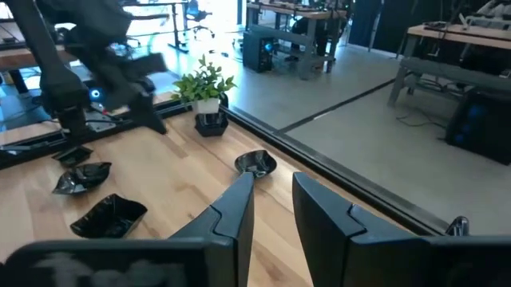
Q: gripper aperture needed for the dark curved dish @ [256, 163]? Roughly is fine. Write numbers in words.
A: Seventy-four millimetres
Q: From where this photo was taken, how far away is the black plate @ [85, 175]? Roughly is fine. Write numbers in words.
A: Five hundred fourteen millimetres
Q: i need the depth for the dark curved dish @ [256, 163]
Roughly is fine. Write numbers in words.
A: Five hundred seventy-three millimetres
